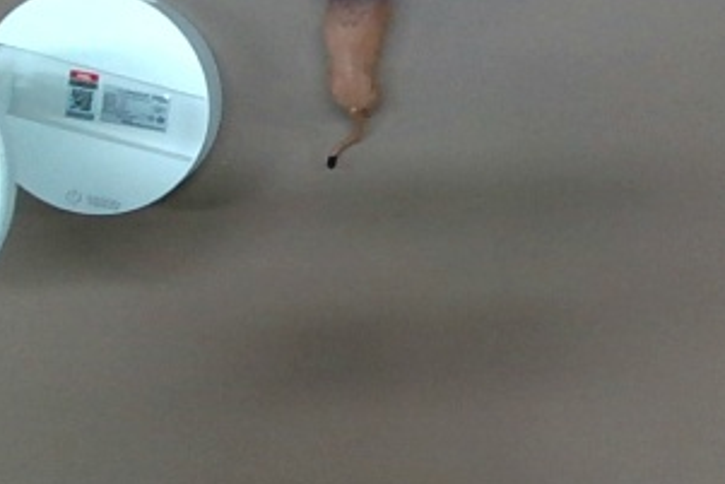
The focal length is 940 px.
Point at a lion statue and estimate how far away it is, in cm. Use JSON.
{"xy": [355, 46], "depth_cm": 46.1}
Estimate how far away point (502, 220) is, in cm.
53.3
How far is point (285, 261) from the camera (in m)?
0.531
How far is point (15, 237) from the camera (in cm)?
51.9
